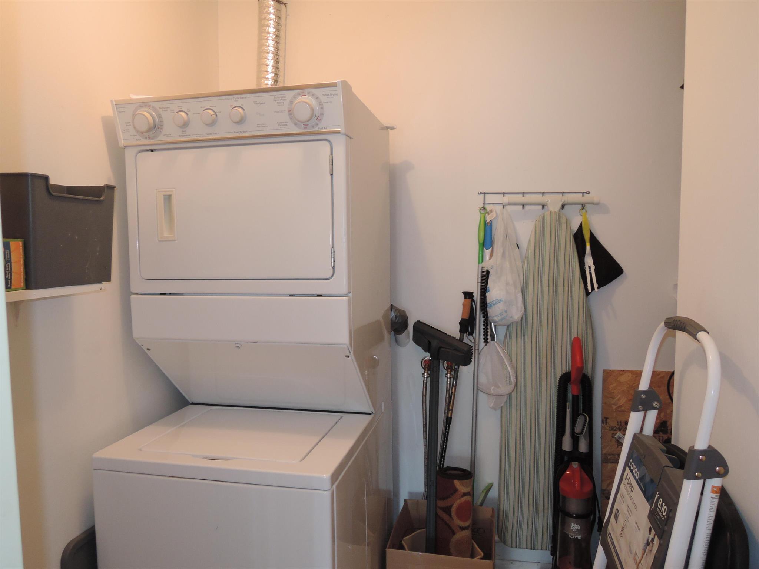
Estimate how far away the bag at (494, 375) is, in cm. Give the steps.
Edges: (496, 341), (496, 409)
Actual size ≈ 27.6 cm
Size in the image = 409 - 341 = 68 px
Focal length ≈ 530 px
Depth = focal length · actual size / size in the image = 530 · 27.6 / 68 = 215.1 cm
